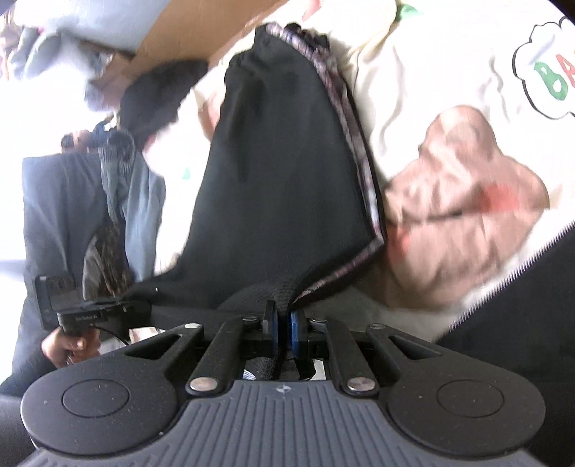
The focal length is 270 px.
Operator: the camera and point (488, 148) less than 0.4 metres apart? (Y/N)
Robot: Y.
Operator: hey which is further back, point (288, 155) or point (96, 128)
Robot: point (96, 128)
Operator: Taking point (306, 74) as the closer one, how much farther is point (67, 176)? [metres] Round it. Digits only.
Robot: 0.38
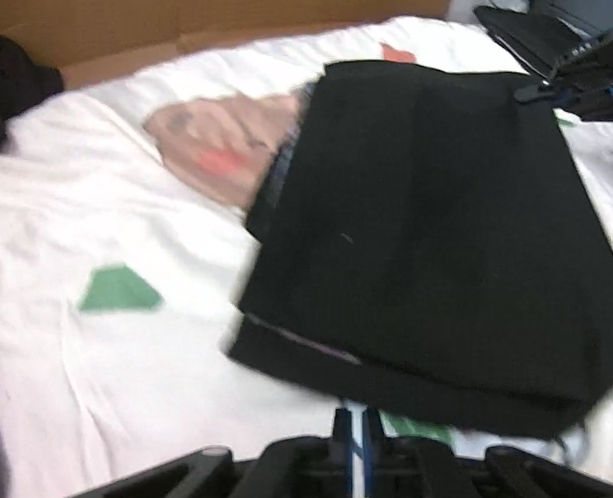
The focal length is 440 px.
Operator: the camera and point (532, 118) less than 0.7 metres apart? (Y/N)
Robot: Y.
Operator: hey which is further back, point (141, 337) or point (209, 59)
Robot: point (209, 59)
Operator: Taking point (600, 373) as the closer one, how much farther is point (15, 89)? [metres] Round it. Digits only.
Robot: 0.19
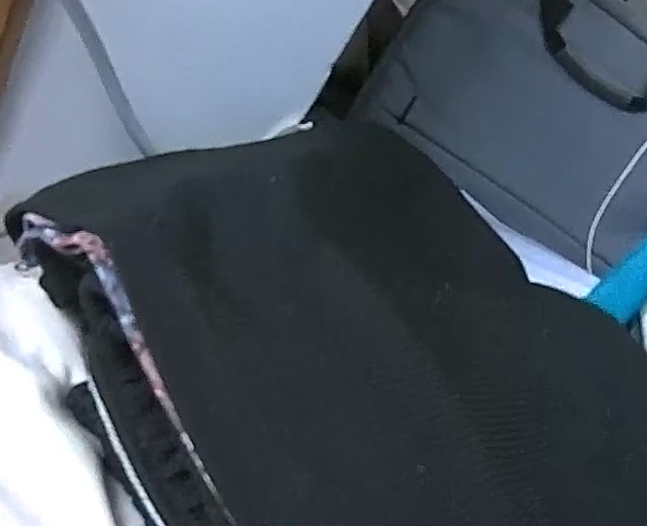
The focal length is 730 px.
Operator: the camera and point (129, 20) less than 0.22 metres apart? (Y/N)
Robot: N.
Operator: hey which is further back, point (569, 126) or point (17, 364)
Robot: point (569, 126)
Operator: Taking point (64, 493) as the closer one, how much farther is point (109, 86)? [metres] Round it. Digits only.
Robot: 0.09
